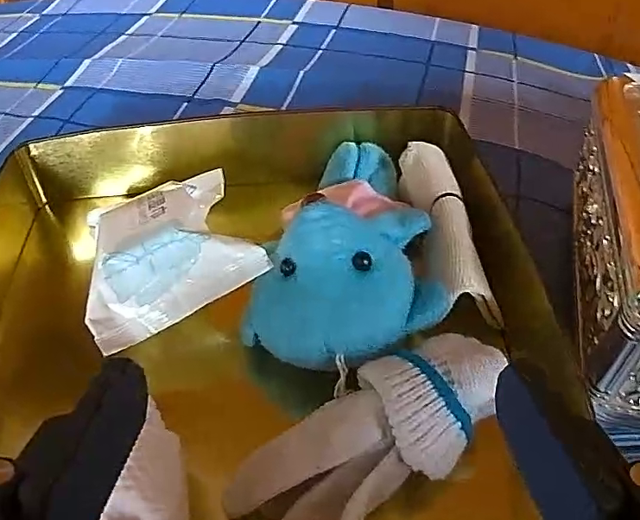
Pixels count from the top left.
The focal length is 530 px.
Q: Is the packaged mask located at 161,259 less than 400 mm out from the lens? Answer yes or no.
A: Yes
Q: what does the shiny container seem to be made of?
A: shiny metal
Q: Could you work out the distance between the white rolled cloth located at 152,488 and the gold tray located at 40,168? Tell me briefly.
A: Approximately 225 mm.
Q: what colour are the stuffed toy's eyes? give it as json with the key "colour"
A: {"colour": "black"}
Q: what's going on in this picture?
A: a gripper is reaching over a shiny open container on checked fabric, with a stuffed toy, a plastic packet and some bundled-up gloves or cloth inside.
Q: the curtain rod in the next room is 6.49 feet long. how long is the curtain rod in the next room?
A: the curtain rod is 6.49 feet long.
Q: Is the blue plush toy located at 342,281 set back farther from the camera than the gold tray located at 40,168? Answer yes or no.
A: No
